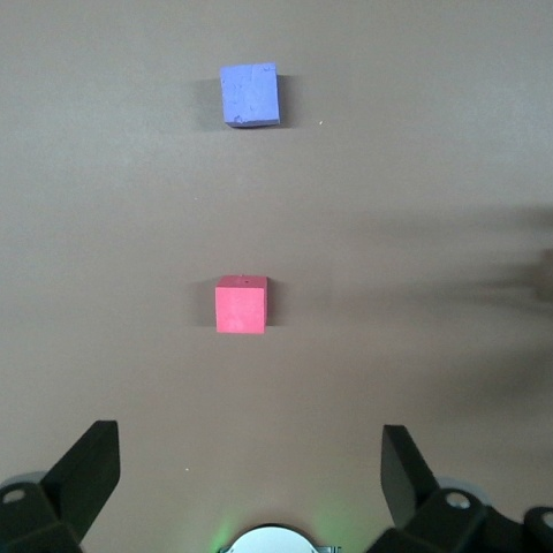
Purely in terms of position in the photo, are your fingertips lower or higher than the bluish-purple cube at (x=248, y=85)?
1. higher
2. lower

2. lower

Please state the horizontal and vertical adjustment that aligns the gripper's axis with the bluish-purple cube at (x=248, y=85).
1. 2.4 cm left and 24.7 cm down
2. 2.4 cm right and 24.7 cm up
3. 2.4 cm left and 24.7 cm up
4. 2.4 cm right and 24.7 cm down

3. 2.4 cm left and 24.7 cm up

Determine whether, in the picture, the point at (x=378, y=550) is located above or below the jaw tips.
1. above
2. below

2. below

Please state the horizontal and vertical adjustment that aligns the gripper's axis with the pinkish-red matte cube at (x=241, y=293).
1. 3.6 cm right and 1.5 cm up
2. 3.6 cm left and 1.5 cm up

2. 3.6 cm left and 1.5 cm up

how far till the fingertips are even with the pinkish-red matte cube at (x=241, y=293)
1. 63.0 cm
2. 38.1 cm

2. 38.1 cm

